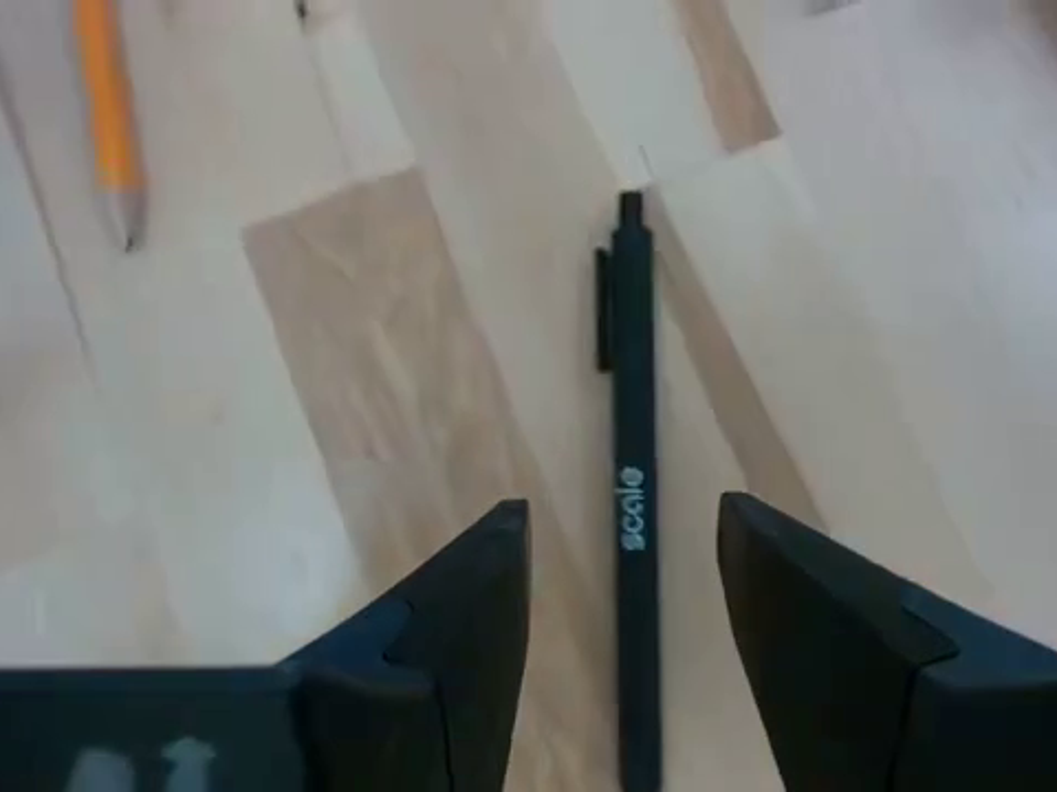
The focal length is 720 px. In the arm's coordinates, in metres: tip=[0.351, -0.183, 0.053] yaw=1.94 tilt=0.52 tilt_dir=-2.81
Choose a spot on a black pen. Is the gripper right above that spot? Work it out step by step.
Black pen: pixel (624, 262)
Where the gripper would land: (595, 528)
Offset right in the image ≈ 0.007 m
Offset up in the image ≈ 0.063 m
Image right, in the arm's axes = (cos(yaw), sin(yaw)) = (cos(1.94), sin(1.94)) = (-0.361, 0.933)
Image up, in the arm's axes = (-sin(yaw), cos(yaw)) = (-0.933, -0.361)
Move = offset right · image right + offset up · image up = 0.007 · (-0.361, 0.933) + 0.063 · (-0.933, -0.361) = (-0.061, -0.016) m
Goal = tip + move = (0.351, -0.183) + (-0.061, -0.016) = (0.290, -0.199) m
Distance to move = √((-0.061)² + (-0.016)²) = 0.063 m
Lined up (within 0.02 m)? 0.063 ≥ 0.02, so no
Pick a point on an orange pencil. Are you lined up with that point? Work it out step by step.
Orange pencil: pixel (104, 69)
Where the gripper would land: (595, 528)
Offset right in the image ≈ -0.124 m
Offset up in the image ≈ 0.115 m
Image right, in the arm's axes = (cos(yaw), sin(yaw)) = (cos(1.94), sin(1.94)) = (-0.361, 0.933)
Image up, in the arm's axes = (-sin(yaw), cos(yaw)) = (-0.933, -0.361)
Move = offset right · image right + offset up · image up = -0.124 · (-0.361, 0.933) + 0.115 · (-0.933, -0.361) = (-0.063, -0.157) m
Goal = tip + move = (0.351, -0.183) + (-0.063, -0.157) = (0.288, -0.340) m
Distance to move = √((-0.063)² + (-0.157)²) = 0.169 m
Lined up (within 0.02 m)? 0.169 ≥ 0.02, so no
